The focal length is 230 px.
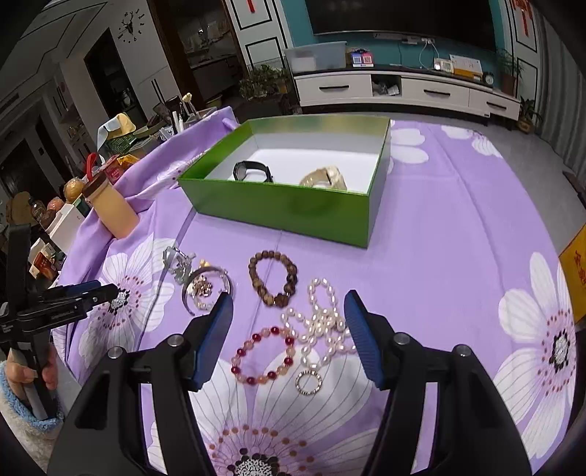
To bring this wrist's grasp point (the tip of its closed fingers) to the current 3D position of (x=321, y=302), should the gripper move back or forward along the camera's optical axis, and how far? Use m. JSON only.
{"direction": "forward", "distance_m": 0.078}

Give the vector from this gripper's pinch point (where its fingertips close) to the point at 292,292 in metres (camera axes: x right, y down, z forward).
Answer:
(0.002, 0.016, 0.087)

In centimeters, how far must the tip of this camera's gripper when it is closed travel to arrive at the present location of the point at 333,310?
7.9

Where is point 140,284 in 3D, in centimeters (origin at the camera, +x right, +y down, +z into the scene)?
(-22.2, 6.9, 27.7)

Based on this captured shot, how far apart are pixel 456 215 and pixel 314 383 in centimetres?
25.5

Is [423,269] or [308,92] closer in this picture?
[423,269]

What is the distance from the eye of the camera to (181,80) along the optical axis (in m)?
1.899

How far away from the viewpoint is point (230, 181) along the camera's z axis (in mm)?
247

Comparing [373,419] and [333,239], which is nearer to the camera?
[373,419]

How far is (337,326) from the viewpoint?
181mm

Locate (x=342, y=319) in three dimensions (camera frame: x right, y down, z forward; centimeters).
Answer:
(4.6, 7.0, 18.2)

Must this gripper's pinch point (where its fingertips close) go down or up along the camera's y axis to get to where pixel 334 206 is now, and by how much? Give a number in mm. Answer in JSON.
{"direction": "up", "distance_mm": 66}

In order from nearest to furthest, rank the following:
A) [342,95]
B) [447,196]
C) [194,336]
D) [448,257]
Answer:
[194,336] < [448,257] < [447,196] < [342,95]

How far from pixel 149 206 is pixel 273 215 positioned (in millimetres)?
316

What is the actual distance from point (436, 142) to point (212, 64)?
3.441m

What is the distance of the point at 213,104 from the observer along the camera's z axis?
265.4 cm

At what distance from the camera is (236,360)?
182 mm

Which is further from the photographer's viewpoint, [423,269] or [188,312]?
[188,312]

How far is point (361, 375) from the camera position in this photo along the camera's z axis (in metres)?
0.154

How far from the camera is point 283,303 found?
21.1 centimetres

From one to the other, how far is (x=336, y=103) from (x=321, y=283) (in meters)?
1.767

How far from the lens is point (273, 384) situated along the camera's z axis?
0.539ft

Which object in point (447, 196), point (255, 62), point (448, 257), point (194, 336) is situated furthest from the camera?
point (255, 62)

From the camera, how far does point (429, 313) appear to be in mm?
171

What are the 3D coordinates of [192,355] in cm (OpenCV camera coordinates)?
(-3.6, 4.3, 7.0)

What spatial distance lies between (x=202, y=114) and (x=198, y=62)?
3.556 m

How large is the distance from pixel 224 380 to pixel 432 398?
0.185 metres
